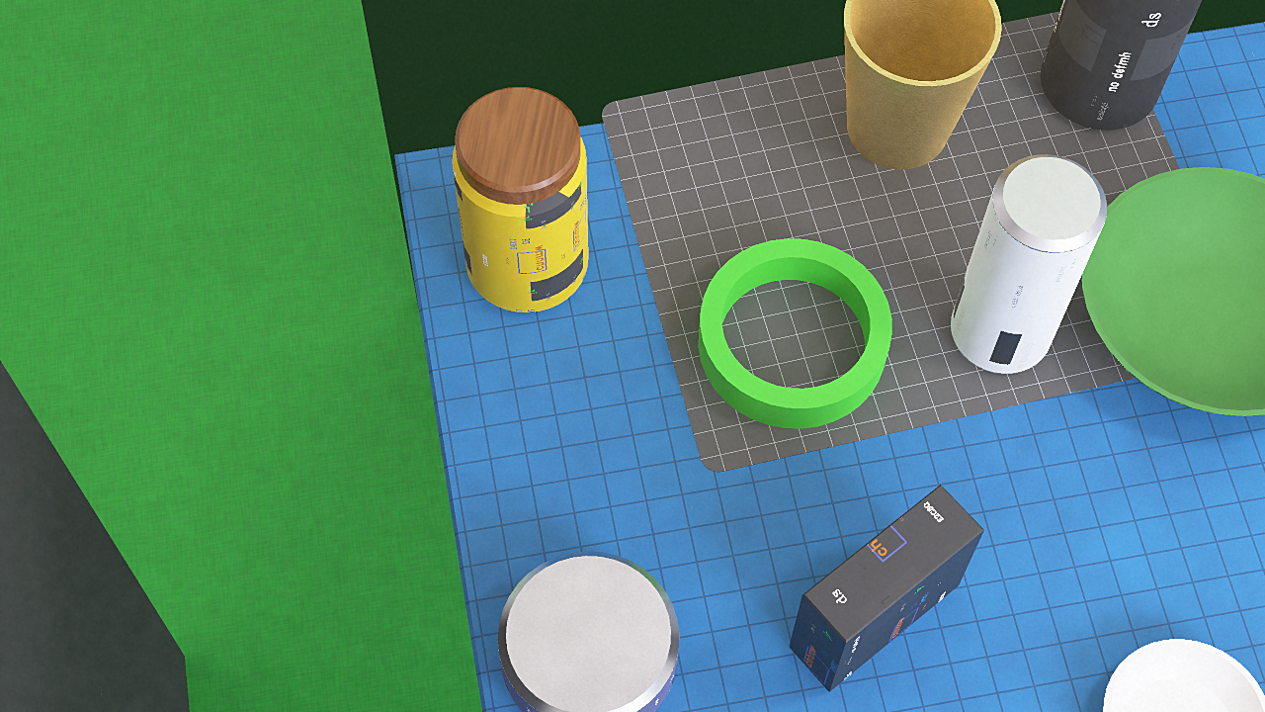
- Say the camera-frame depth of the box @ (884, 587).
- 87.3cm
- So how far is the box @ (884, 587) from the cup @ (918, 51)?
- 33.0cm
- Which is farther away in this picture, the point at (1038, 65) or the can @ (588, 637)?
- the point at (1038, 65)
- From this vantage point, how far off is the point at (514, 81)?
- 156.9cm
